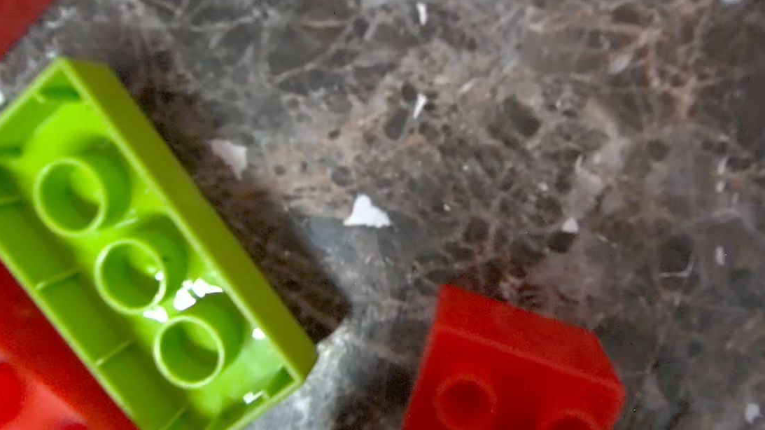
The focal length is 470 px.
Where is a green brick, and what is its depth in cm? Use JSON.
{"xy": [70, 184], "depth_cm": 8.7}
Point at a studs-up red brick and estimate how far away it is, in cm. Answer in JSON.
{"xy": [518, 394], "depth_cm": 7.5}
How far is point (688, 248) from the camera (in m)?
0.09
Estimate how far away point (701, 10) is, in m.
0.08
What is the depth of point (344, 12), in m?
0.09
